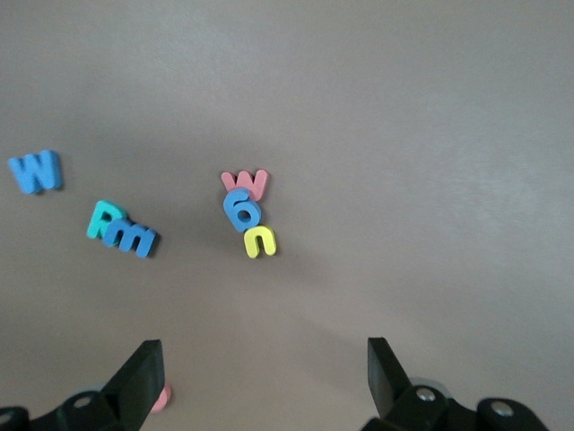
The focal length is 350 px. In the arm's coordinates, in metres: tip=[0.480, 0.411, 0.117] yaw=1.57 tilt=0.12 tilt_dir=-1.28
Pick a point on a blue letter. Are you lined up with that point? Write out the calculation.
Blue letter: pixel (37, 171)
Spot straight below the gripper: (291, 267)
Offset right in the picture ≈ -0.206 m
Offset up in the picture ≈ 0.082 m
Picture right, in the arm's axes = (cos(yaw), sin(yaw)) = (cos(1.57), sin(1.57)) = (0.001, 1.000)
Picture up, in the arm's axes = (-sin(yaw), cos(yaw)) = (-1.000, 0.001)
Move = offset right × picture right + offset up × picture up = -0.206 × (0.001, 1.000) + 0.082 × (-1.000, 0.001) = (-0.082, -0.206) m
Target = tip + move = (0.480, 0.411) + (-0.082, -0.206) = (0.398, 0.205) m
Distance to move = √((-0.082)² + (-0.206)²) = 0.222 m
Lined up (within 0.02 m)? 0.222 ≥ 0.02, so no
